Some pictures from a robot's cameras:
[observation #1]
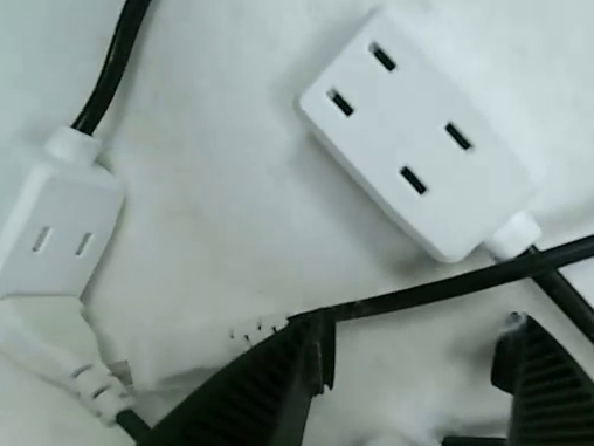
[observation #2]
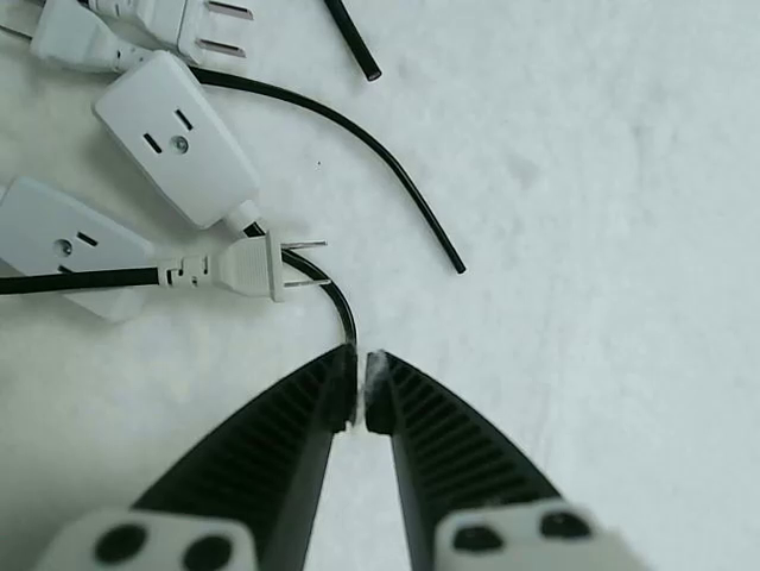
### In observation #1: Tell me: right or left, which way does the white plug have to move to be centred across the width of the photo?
Left

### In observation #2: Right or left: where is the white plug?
Left

